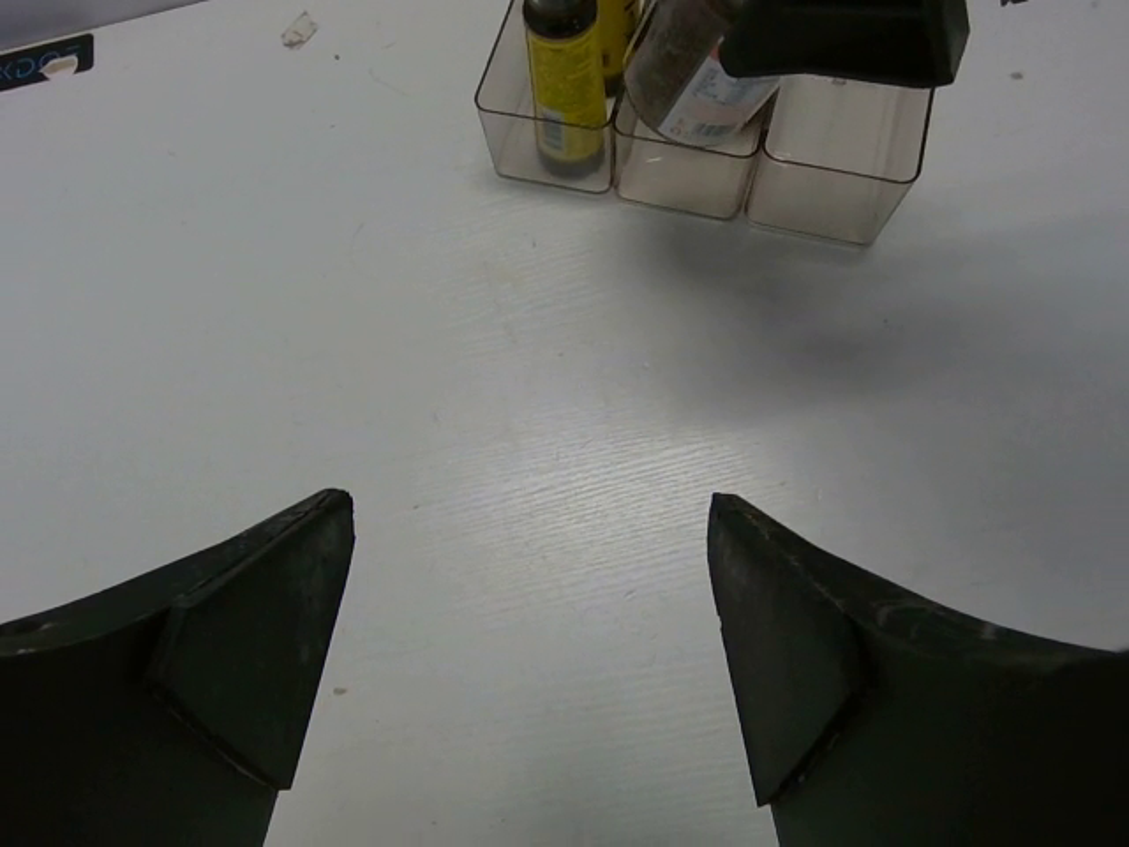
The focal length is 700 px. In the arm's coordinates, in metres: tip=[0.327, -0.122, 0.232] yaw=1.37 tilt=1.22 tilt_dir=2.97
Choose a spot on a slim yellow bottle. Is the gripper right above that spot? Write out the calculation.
Slim yellow bottle: at (561, 34)
Spot straight below the gripper: (571, 604)
Gap right in the image ≈ 0.001 m
Gap up in the image ≈ 0.253 m
Image right, in the arm's axes = (cos(yaw), sin(yaw)) = (cos(1.37), sin(1.37)) = (0.199, 0.980)
Image up, in the arm's axes = (-sin(yaw), cos(yaw)) = (-0.980, 0.199)
Move = gap right × image right + gap up × image up = 0.001 × (0.199, 0.980) + 0.253 × (-0.980, 0.199) = (-0.248, 0.051) m
New position = tip + move = (0.327, -0.122) + (-0.248, 0.051) = (0.079, -0.071) m
Distance to move = √((-0.248)² + 0.051²) = 0.253 m
Lined up (within 0.02 m)? 0.253 ≥ 0.02, so no
